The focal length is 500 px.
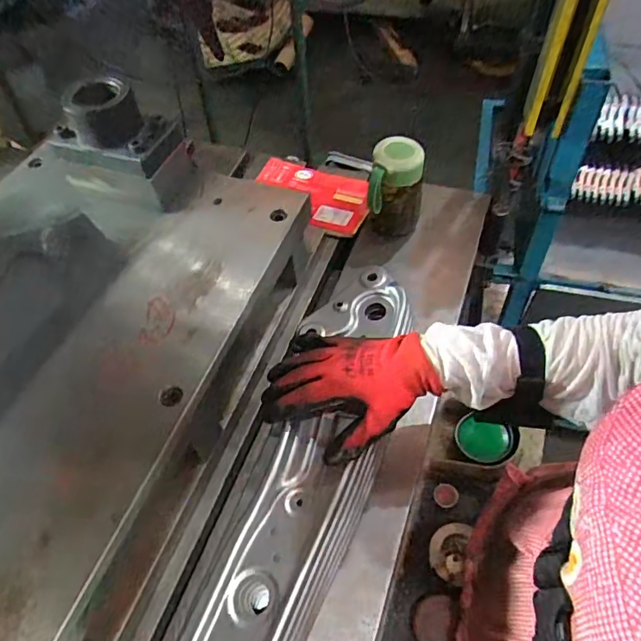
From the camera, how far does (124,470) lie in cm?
42.7

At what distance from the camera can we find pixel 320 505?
0.44 meters

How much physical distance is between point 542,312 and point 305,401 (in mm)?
737

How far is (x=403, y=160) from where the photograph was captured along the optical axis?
642mm

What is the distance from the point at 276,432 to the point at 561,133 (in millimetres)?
617

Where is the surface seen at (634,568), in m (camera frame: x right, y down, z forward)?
(0.147, 0.116, 0.236)

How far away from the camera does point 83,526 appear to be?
0.40 m

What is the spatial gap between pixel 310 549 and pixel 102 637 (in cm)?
19.5

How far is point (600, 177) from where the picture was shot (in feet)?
3.38

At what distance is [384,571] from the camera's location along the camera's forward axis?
0.47m

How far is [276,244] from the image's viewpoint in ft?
1.85

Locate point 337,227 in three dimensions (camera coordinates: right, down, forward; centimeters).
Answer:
(2.5, -14.0, 75.8)

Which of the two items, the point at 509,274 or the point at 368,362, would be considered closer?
the point at 368,362

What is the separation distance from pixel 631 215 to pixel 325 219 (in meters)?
0.69

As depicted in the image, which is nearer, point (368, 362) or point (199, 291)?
point (368, 362)

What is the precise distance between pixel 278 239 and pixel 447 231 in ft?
0.96

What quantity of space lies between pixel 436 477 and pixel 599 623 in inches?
16.57

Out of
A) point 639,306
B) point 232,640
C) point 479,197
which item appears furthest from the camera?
point 639,306

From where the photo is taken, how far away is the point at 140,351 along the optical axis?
0.48 m

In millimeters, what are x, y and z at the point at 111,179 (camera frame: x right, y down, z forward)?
(-240, -162, 580)

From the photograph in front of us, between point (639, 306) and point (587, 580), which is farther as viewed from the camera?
point (639, 306)

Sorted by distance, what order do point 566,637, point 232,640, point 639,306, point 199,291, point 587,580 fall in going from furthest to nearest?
point 639,306
point 199,291
point 232,640
point 566,637
point 587,580

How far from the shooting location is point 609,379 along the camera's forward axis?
1.394 ft
